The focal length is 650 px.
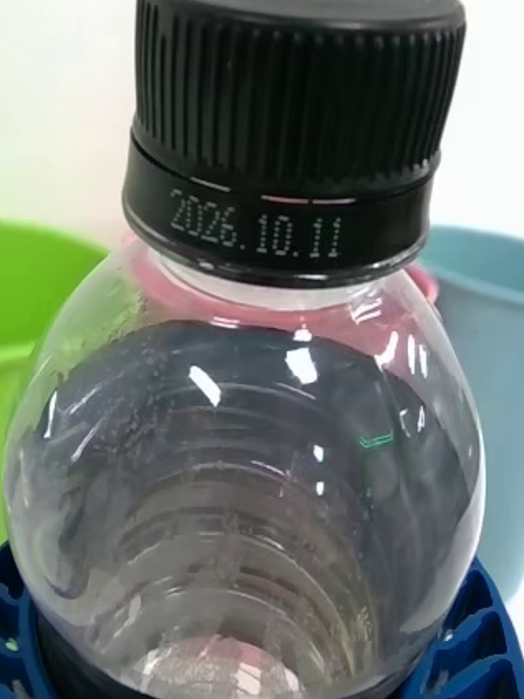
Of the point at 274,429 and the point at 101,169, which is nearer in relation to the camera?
the point at 274,429

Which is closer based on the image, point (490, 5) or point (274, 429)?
point (274, 429)

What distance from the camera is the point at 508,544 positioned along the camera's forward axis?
0.41 m

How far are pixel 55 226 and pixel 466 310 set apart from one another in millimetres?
232

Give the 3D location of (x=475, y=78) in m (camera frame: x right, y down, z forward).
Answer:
(0.154, -0.196, 0.467)

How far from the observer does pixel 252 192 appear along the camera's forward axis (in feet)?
0.21

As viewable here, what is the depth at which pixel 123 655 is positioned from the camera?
84 millimetres

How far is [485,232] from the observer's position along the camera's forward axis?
0.47 metres

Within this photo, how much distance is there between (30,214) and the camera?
0.35 meters

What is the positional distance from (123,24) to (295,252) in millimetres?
320

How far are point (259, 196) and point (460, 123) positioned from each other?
0.46m

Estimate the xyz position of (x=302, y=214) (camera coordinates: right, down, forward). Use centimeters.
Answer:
(0.4, -1.4, 6.5)

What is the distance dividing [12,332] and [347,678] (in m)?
0.29

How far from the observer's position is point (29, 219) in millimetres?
355

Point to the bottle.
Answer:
(257, 454)

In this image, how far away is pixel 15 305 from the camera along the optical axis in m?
0.33

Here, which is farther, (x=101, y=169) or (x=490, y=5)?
(x=490, y=5)

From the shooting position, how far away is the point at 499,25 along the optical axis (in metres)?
0.46
